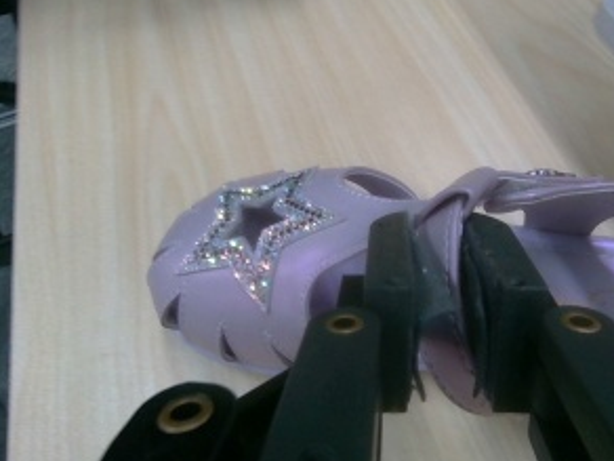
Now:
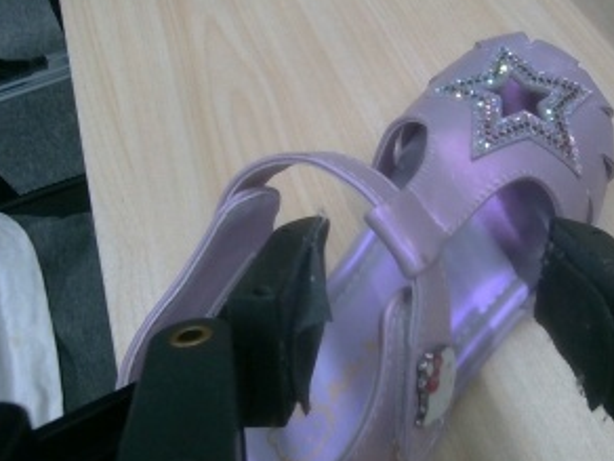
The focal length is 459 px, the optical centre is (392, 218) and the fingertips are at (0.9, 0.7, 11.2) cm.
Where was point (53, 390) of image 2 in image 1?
out of view
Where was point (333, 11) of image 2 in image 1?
[276, 92]
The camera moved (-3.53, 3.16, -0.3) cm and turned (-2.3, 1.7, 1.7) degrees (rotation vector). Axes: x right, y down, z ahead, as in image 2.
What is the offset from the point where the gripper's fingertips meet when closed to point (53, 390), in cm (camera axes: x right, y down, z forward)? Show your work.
Match in image 1: out of view, so can't triangulate
Estimated depth ≈ 22.6 cm
Right of the camera ≈ -16.9 cm
Down from the camera ≈ 8.6 cm
Offset = (right, down, depth) − fingertips = (-16.9, 8.6, 22.6) − (0.9, 0.7, 11.2) = (-17.8, 7.9, 11.4) cm
Between the fingers? no
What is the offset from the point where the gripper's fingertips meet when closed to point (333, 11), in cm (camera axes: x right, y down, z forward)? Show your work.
Match in image 1: (276, 92)
Lens distortion: small
Corrected for the turn = (276, 92) rotated by (2.3, -1.7, -1.7) degrees = (256, 75)
Shift in x = 256 − 333 = -77 px
Pixels from centre = 256 − 392 = -136 px
Depth = (focal length × move right − pixels from centre × move ahead) ÷ shift = (459 × (-3.53) − (-136) × (-0.3)) ÷ (-77) = (-1620.27 − 40.8) ÷ (-77) = -1661.07 ÷ (-77) = 21.6 cm
Right of the camera = (x − centre x) × depth ÷ focal length = (333 − 392) × 21.6 ÷ 459 = -2.8 cm
Down from the camera = (y − centre y) × depth ÷ focal length = (11 − 218) × 21.6 ÷ 459 = -9.7 cm
Offset = (right, down, depth) − fingertips = (-2.8, -9.7, 21.6) − (0.9, 0.7, 11.2) = (-3.7, -10.4, 10.4) cm
Between the fingers? no
